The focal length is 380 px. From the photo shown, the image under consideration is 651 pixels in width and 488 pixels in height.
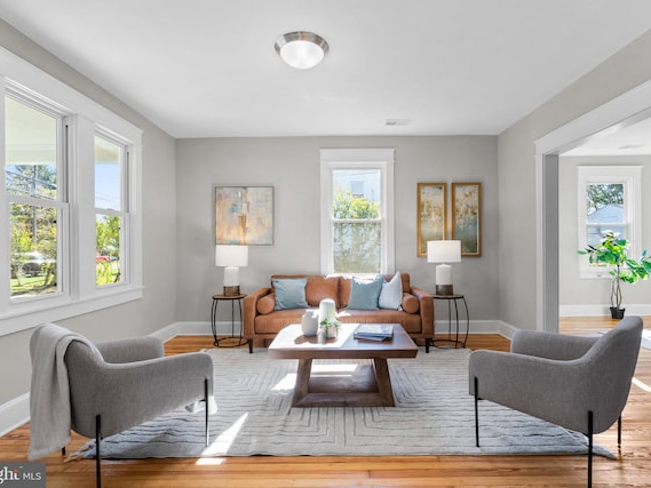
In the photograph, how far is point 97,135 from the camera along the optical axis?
144 inches

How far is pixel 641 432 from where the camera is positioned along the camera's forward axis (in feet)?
7.80

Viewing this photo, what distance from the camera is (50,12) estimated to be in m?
2.44

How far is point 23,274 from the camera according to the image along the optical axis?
9.16 feet

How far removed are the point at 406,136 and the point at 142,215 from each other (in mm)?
3454

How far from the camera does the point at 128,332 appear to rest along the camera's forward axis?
3.99m

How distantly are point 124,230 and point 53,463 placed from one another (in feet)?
8.16

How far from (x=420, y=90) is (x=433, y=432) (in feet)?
9.66

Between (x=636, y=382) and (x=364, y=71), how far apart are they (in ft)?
11.7

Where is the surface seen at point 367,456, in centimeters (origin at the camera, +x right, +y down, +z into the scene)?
(24, 121, 215)

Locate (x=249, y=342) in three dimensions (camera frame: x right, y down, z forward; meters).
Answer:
(-0.84, 1.10, 4.25)

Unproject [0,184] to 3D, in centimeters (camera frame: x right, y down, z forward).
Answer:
(-209, -38, 248)

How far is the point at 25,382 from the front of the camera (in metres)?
2.70

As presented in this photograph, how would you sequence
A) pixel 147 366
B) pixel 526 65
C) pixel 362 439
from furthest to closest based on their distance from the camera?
pixel 526 65, pixel 362 439, pixel 147 366

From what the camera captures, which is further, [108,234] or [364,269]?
[364,269]

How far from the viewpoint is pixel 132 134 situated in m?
4.08

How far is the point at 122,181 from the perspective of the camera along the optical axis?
4120mm

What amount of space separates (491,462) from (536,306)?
2.48 m

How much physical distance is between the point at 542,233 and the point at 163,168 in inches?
178

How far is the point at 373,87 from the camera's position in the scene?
3538mm

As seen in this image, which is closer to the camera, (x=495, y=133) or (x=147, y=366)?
(x=147, y=366)

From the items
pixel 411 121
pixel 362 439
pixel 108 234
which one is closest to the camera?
pixel 362 439

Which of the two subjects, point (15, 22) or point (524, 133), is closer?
point (15, 22)
